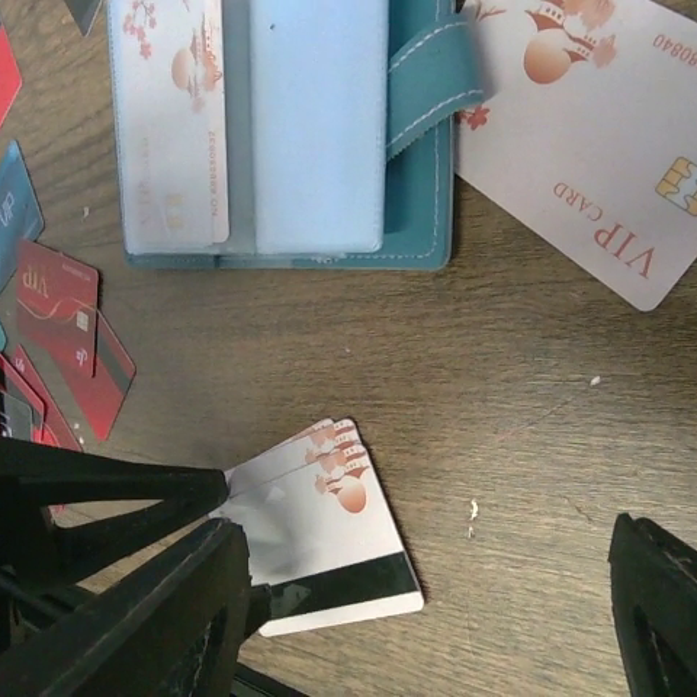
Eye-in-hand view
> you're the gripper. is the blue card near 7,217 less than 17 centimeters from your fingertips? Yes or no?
no
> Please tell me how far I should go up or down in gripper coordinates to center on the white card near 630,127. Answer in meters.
up by 0.063 meters
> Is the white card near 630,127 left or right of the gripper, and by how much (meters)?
right by 0.045 meters
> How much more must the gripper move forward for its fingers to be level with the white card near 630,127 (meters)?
0.064 meters
